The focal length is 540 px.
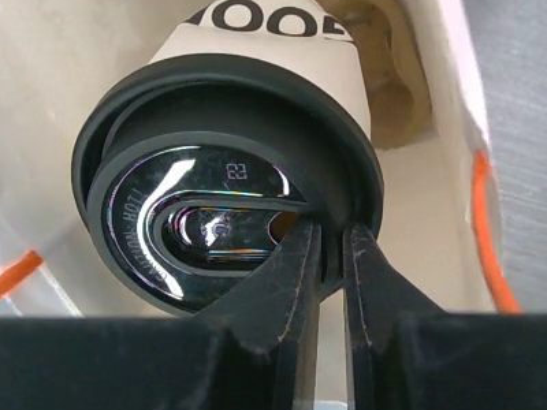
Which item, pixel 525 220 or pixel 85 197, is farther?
pixel 525 220

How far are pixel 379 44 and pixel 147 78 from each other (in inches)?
7.96

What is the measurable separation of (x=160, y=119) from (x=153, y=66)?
0.044 ft

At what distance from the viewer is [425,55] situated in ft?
0.91

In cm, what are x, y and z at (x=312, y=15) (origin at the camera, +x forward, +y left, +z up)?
(16.1, -1.2, 5.8)

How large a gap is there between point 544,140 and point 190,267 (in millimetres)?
306

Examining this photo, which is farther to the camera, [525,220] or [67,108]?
[525,220]

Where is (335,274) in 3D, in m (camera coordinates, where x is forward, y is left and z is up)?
(0.143, -0.017, -0.018)

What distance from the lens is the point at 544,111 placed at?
0.35m

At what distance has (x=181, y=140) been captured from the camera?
0.426ft

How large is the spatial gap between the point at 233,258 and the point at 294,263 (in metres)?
0.05

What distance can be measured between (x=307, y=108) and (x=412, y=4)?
17.3 cm

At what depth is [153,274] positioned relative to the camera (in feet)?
0.53

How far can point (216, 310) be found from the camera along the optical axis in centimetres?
8.6

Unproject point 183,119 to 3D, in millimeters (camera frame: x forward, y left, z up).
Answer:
(131, 21, 21)

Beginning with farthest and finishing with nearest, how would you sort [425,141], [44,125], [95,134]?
[425,141], [44,125], [95,134]

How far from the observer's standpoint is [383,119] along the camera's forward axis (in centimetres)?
32.5

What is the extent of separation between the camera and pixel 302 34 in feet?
0.51

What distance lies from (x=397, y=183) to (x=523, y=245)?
0.609 ft

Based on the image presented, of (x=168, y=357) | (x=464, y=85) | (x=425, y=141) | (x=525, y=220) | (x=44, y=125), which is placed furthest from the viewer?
(x=525, y=220)

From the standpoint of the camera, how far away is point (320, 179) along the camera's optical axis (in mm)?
132

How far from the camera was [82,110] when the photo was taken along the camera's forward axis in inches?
7.41

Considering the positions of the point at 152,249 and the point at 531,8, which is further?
the point at 531,8
